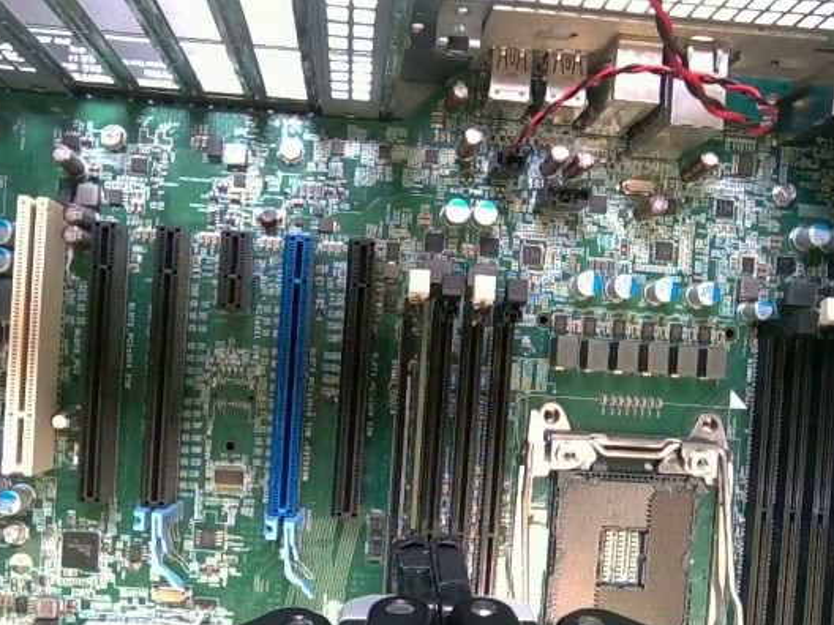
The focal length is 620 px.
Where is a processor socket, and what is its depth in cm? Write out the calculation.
Location: (626, 543)
Edge pixels: (515, 518), (732, 535)
Size in pixels = √((732 - 515)² + (535 - 518)²) = 218 px
Real size ≈ 7.6 cm
Distance from the camera = focal length × real size / size in pixels = 620 × 7.6 / 218 = 21.6 cm
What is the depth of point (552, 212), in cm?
21.1
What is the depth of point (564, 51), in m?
0.192
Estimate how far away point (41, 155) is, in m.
0.202
